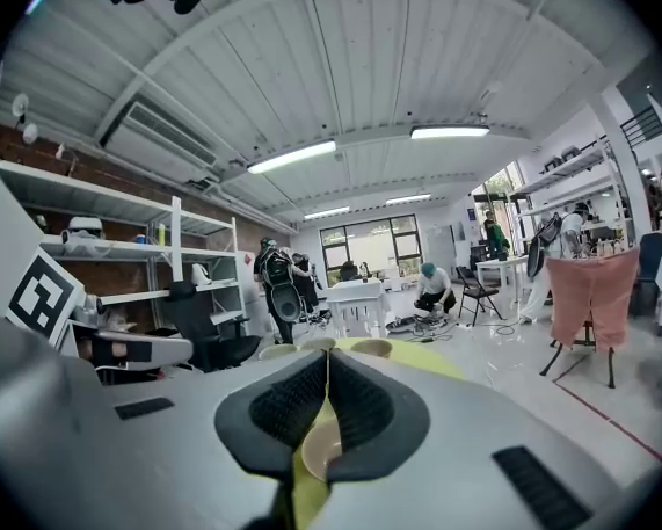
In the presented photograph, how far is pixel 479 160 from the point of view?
2926 millimetres

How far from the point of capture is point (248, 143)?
2.08 m

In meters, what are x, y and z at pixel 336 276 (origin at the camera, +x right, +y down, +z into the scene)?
(0.180, 0.359, 5.388)

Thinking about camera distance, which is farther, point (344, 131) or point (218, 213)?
point (218, 213)

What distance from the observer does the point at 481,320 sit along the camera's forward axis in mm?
1914

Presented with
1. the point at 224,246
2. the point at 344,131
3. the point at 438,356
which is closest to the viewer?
the point at 438,356

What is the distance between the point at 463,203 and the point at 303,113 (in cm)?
550.1

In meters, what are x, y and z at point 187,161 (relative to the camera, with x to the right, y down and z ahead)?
(-1.826, -1.317, 1.666)

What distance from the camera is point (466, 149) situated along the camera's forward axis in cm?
257.5

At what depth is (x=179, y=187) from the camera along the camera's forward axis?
199.0cm

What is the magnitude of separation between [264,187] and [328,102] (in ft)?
7.32

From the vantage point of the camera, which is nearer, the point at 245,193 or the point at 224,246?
the point at 224,246

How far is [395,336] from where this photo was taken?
7.033 ft

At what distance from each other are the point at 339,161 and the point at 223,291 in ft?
9.76

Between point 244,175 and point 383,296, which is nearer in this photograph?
point 383,296

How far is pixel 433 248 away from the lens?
5006 mm

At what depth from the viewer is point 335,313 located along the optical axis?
2017mm

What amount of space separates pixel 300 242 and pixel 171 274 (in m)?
3.96

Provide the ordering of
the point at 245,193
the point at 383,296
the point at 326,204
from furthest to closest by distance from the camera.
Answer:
1. the point at 326,204
2. the point at 245,193
3. the point at 383,296

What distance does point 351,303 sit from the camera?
6.538 ft

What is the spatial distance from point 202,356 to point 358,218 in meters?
5.04

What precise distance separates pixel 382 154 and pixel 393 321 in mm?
2880

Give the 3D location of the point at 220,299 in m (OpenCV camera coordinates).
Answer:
(-1.724, 0.547, 2.461)
